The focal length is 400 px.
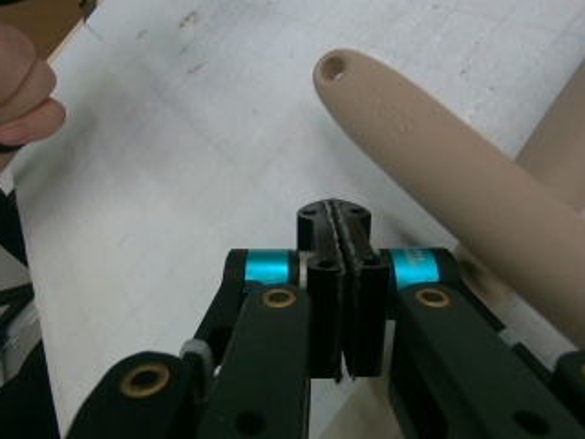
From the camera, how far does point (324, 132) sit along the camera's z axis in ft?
0.484

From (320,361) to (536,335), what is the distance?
4.3 cm

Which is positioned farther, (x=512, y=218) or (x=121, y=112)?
(x=121, y=112)

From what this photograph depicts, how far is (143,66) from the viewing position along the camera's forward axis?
25.9 cm

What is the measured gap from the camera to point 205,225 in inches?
6.28

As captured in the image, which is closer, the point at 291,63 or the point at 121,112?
the point at 291,63

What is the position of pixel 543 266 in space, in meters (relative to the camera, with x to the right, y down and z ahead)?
(0.048, 0.009, 0.076)

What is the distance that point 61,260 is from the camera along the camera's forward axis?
20.8cm

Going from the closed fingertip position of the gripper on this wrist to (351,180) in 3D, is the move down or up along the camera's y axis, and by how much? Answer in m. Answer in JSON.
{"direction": "up", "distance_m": 0.019}

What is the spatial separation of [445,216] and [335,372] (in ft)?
0.126

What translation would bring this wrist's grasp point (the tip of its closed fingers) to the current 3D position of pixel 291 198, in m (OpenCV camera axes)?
(-0.008, -0.014, 0.030)

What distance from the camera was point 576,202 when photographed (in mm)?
86

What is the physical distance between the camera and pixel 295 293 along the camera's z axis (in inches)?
2.68

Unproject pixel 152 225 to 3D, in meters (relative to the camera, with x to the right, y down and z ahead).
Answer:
(-0.063, 0.003, 0.179)

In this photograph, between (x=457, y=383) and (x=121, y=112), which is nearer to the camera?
(x=457, y=383)

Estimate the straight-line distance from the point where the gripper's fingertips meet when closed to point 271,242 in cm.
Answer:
3.0

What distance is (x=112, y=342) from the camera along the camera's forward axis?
0.159m

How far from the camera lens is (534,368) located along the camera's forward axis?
0.191 feet

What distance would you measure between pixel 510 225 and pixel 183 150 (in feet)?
0.496

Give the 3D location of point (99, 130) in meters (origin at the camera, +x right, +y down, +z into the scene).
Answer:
(-0.123, -0.057, 0.251)

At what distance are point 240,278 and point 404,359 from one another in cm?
3.5

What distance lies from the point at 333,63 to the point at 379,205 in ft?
0.146

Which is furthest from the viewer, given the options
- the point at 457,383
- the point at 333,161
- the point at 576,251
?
the point at 333,161

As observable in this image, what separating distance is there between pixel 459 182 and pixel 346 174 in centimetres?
5.2

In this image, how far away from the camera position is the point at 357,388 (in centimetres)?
10.2

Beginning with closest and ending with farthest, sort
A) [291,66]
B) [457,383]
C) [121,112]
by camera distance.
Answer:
1. [457,383]
2. [291,66]
3. [121,112]

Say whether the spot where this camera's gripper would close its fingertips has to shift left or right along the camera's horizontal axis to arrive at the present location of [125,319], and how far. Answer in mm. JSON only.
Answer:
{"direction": "left", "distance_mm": 76}
